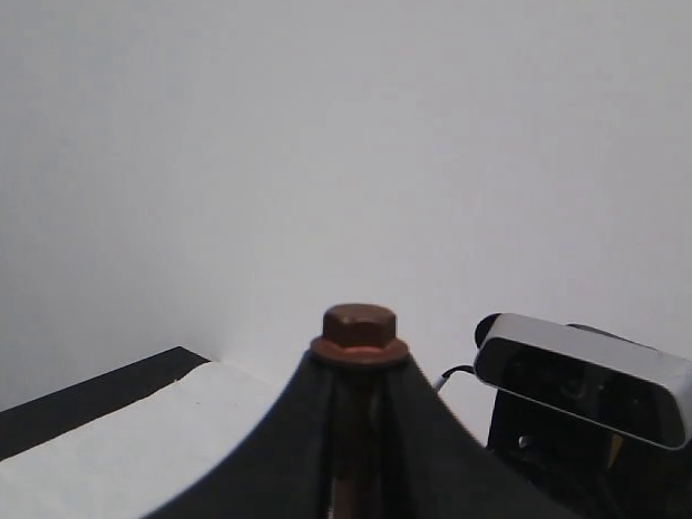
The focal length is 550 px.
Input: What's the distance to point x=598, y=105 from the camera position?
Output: 0.553 m
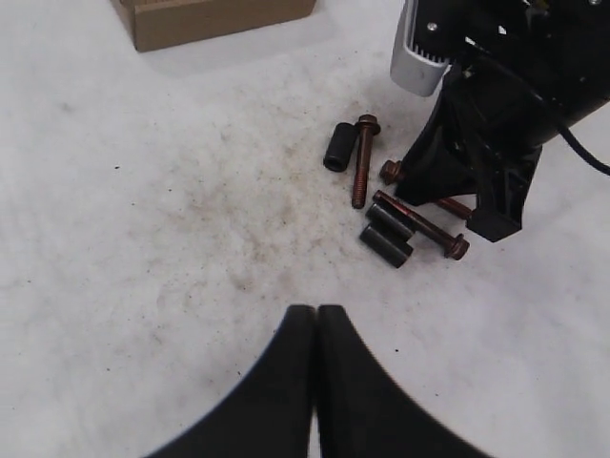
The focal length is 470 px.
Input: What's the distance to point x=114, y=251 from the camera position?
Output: 0.279 m
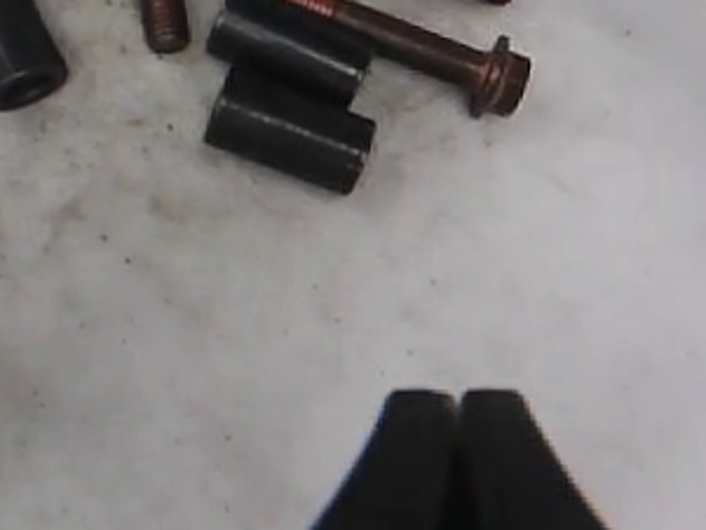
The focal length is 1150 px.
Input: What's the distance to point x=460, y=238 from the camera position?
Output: 0.261 m
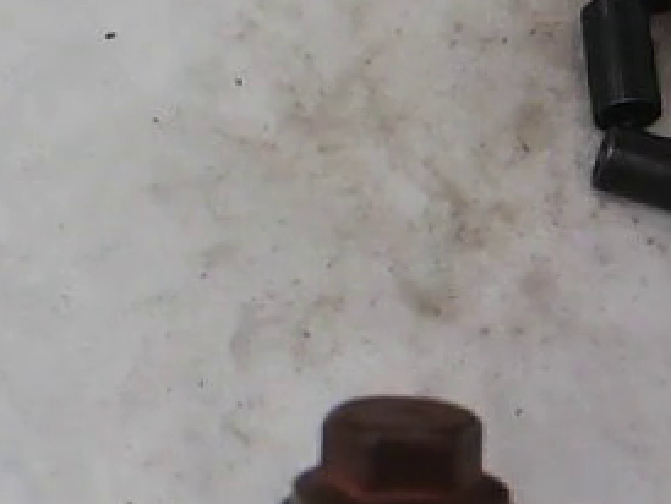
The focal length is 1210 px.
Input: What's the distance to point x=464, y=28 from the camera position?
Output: 0.327 m
